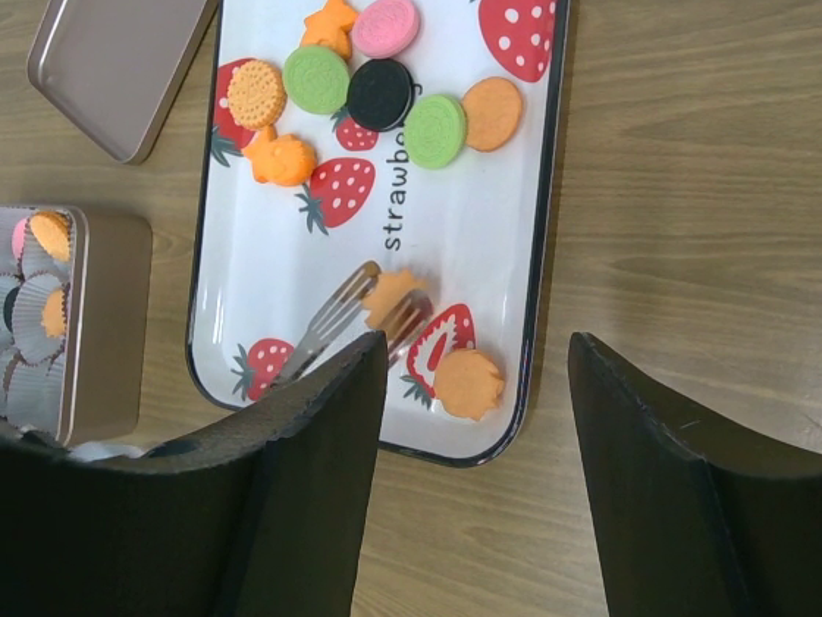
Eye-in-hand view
I'm curious how wide the pink cookie at pixel (386,25) is.

0.046 meters

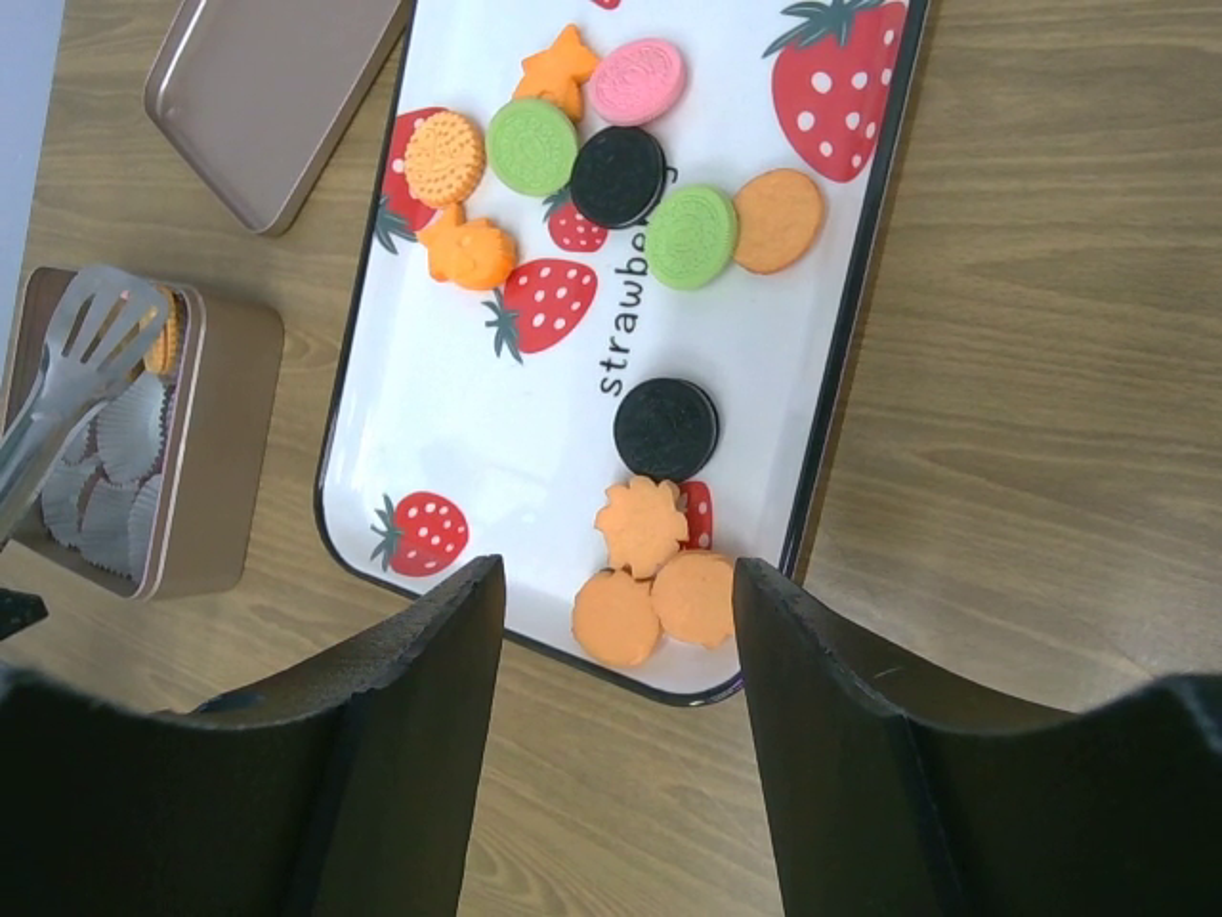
I'm curious how wide the orange cookie at pixel (778,205) is.

0.034 meters

